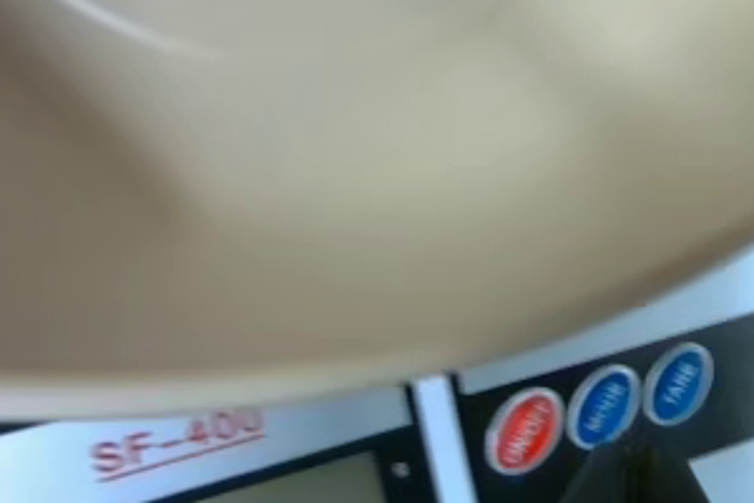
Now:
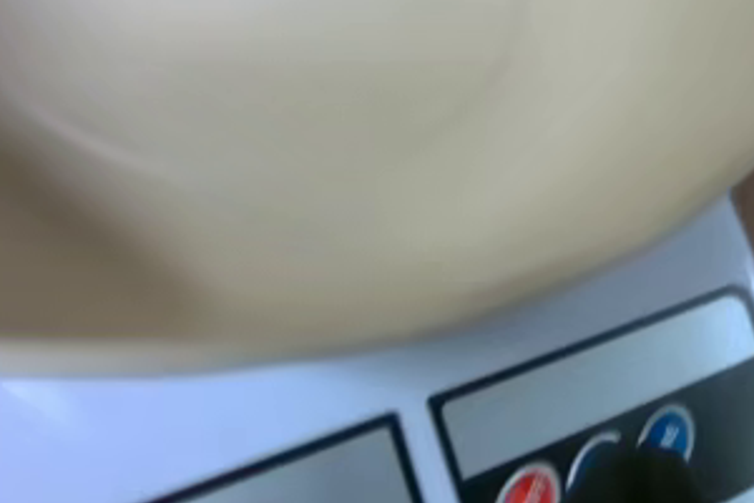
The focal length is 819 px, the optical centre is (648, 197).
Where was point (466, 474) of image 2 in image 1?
[466, 390]
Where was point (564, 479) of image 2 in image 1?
[566, 406]
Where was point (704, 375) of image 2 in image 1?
[733, 316]
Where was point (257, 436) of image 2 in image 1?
hidden
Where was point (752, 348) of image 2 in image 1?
out of view
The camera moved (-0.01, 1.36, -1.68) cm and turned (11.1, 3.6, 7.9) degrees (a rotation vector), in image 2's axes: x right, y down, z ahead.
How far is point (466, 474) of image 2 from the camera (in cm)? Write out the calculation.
Same point in image 1: (466, 390)
Lens distortion: small
With the camera's turn undone = (466, 390) rotated by (-11.1, -3.6, -7.9) degrees = (438, 602)
Shift in y = 602 − 474 = 128 px
Pixels from centre = 602 − 197 = 405 px
Depth = (focal length × move down − pixels from centre × move ahead) ÷ shift = (819 × 1.36 − 405 × (-1.68)) ÷ 128 = (1113.84 − (-680.4)) ÷ 128 = 1794.24 ÷ 128 = 14.0 cm
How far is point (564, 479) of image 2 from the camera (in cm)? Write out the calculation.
Same point in image 1: (566, 406)
Lens distortion: small
With the camera's turn undone = (566, 406) rotated by (-11.1, -3.6, -7.9) degrees = (549, 602)
Shift in y = 602 − 479 = 123 px
Pixels from centre = 602 − 197 = 405 px
Depth = (focal length × move down − pixels from centre × move ahead) ÷ shift = (819 × 1.36 − 405 × (-1.68)) ÷ 123 = (1113.84 − (-680.4)) ÷ 123 = 1794.24 ÷ 123 = 14.6 cm
